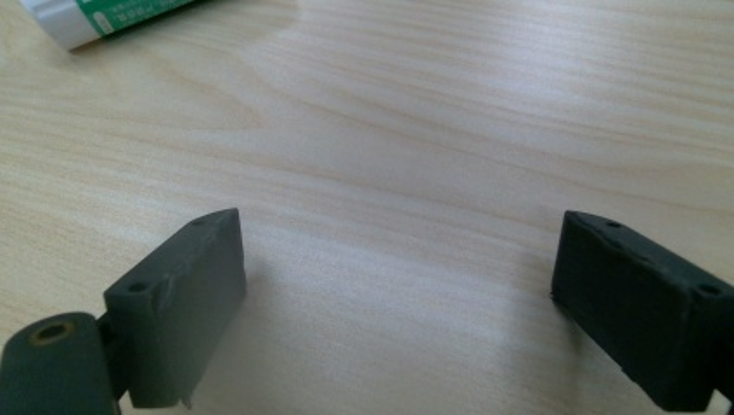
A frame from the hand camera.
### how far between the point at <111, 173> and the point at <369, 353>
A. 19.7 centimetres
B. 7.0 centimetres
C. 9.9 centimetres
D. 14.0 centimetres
C.

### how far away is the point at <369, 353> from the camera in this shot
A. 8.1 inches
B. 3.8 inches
B.

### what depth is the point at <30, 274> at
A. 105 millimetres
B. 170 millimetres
A.

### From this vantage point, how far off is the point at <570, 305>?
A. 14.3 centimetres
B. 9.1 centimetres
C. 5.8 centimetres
B.

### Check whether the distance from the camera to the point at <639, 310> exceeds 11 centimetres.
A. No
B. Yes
A.

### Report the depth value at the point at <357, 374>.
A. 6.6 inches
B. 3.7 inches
B.

